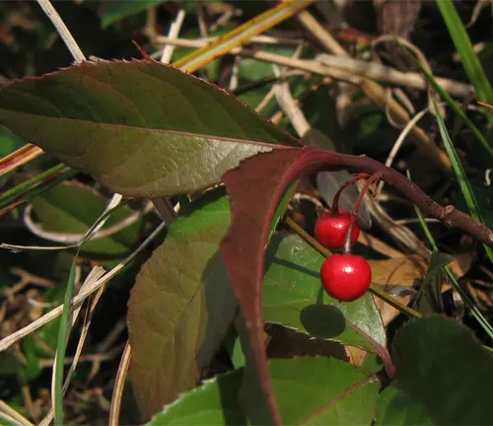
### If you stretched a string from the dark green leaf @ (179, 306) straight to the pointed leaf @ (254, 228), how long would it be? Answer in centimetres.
Best guess: 2.1 centimeters.

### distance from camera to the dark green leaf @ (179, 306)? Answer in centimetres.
It's roughly 11.3 centimeters from the lens.

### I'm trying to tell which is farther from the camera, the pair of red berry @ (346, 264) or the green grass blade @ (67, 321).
Farther: the green grass blade

